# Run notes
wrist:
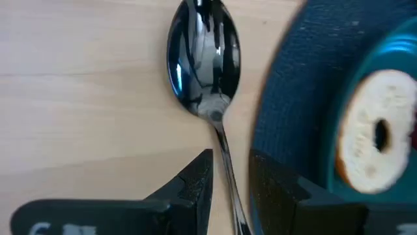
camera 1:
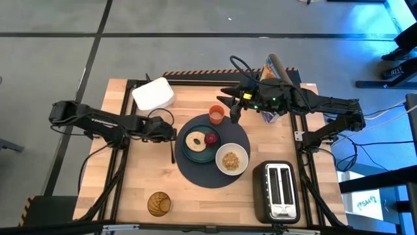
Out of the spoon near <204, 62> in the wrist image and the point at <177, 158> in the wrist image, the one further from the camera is the point at <177, 158> in the wrist image.
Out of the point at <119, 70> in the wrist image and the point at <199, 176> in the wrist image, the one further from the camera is the point at <119, 70> in the wrist image.
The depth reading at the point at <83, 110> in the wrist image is 12.2 cm.
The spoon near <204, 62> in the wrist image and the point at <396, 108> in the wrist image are 18.9 cm apart.
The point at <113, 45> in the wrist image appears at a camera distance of 12.2 cm.
